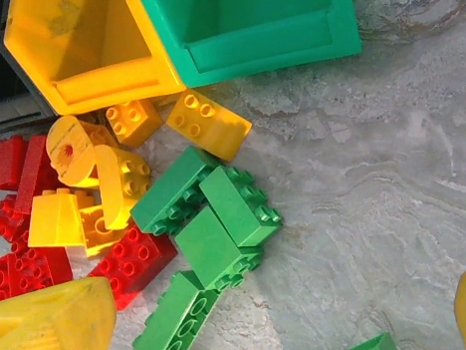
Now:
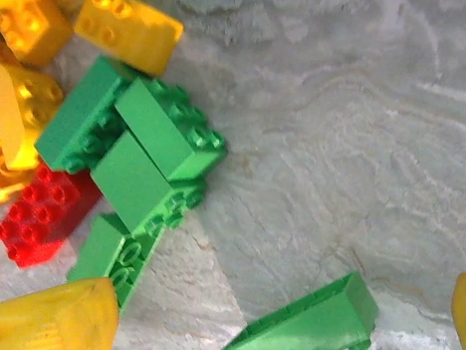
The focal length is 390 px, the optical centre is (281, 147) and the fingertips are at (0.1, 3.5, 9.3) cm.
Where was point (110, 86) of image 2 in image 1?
[197, 169]
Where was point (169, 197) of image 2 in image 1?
[237, 261]
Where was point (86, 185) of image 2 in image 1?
[164, 247]
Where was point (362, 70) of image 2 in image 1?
[393, 167]
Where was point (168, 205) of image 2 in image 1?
[236, 267]
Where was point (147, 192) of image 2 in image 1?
[221, 256]
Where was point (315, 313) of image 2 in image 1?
out of view
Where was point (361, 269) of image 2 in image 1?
[392, 331]
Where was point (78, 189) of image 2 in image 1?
[158, 250]
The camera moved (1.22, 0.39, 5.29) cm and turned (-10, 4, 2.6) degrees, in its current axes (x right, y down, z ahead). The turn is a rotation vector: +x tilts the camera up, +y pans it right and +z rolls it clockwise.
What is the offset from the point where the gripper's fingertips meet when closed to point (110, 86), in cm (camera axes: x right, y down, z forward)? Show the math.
Same point in image 1: (197, 169)
Lens distortion: small
With the camera's turn undone = (197, 169) rotated by (10, -4, -2.6) degrees = (167, 105)
Parallax in x = 167 - 110 = 57 px
Pixels from centre = 167 - 281 = -114 px
Depth = (focal length * move right - pixels from centre * move ahead) / parallax = (390 * 1.22 - (-114) * 5.29) / 57 = (475.8 - (-603.06)) / 57 = 1078.86 / 57 = 18.9 cm
Right of the camera = (x - centre x) * depth / focal length = (110 - 281) * 18.9 / 390 = -8.3 cm
Down from the camera = (y - centre y) * depth / focal length = (86 - 147) * 18.9 / 390 = -3.0 cm
From the fingertips = (right, down, depth) - fingertips = (-8.3, -3.0, 18.9) - (0.1, 3.5, 9.3) = (-8.4, -6.5, 9.6) cm
Between the fingers? no
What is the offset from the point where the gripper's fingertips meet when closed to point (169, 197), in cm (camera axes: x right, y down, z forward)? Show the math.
Same point in image 1: (237, 261)
Lens distortion: small
With the camera's turn undone = (237, 261) rotated by (10, -4, -2.6) degrees = (215, 193)
Parallax in x = 215 - 169 = 46 px
Pixels from centre = 215 - 281 = -66 px
Depth = (focal length * move right - pixels from centre * move ahead) / parallax = (390 * 1.22 - (-66) * 5.29) / 46 = (475.8 - (-349.14)) / 46 = 824.94 / 46 = 17.9 cm
Right of the camera = (x - centre x) * depth / focal length = (169 - 281) * 17.9 / 390 = -5.1 cm
Down from the camera = (y - centre y) * depth / focal length = (197 - 147) * 17.9 / 390 = 2.3 cm
From the fingertips = (right, down, depth) - fingertips = (-5.1, 2.3, 17.9) - (0.1, 3.5, 9.3) = (-5.2, -1.2, 8.6) cm
Between the fingers? no
